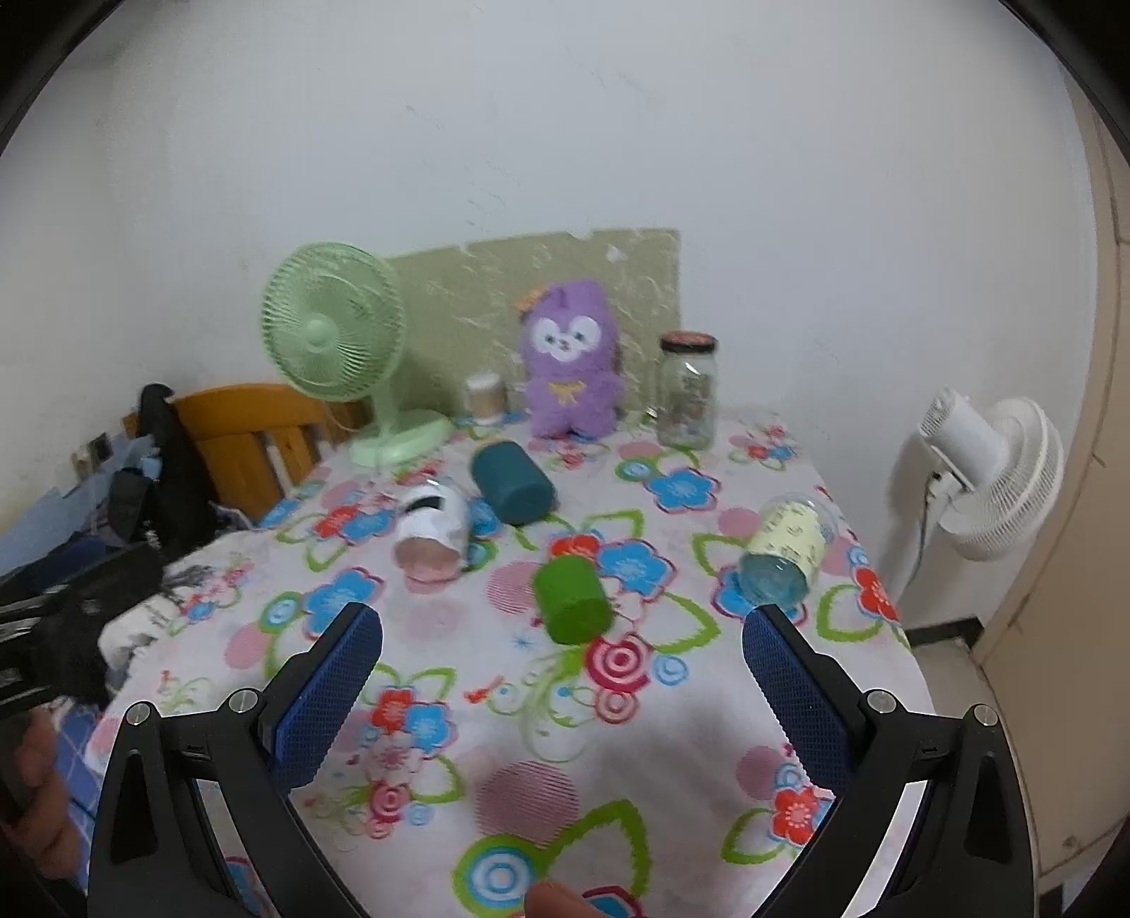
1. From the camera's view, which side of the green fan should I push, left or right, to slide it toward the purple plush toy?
Left
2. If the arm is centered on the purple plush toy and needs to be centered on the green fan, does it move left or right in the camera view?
Left
